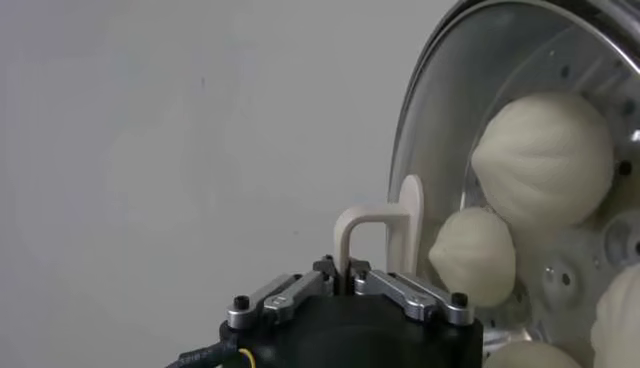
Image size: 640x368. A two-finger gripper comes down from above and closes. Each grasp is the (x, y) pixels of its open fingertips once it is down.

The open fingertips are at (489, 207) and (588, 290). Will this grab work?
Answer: No

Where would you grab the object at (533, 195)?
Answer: [[528, 240], [555, 79]]

